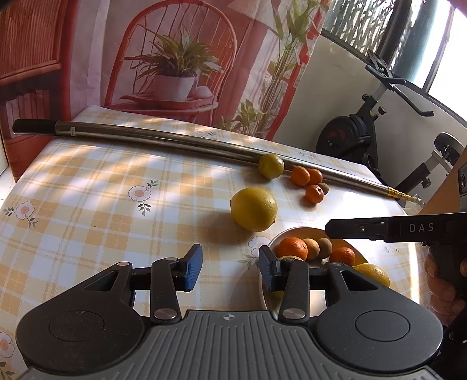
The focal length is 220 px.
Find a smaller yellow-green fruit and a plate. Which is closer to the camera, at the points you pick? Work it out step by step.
Smaller yellow-green fruit: pixel (270, 165), depth ≈ 37.9 cm
Plate: pixel (281, 233), depth ≈ 26.2 cm
Comparison: 26.2 < 37.9
Closer: plate
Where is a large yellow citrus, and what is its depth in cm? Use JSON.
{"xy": [253, 209], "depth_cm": 26.1}
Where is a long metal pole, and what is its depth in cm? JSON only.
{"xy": [174, 143], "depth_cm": 37.1}
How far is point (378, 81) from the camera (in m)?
1.240
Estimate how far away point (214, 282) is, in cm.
21.9
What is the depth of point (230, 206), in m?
0.315
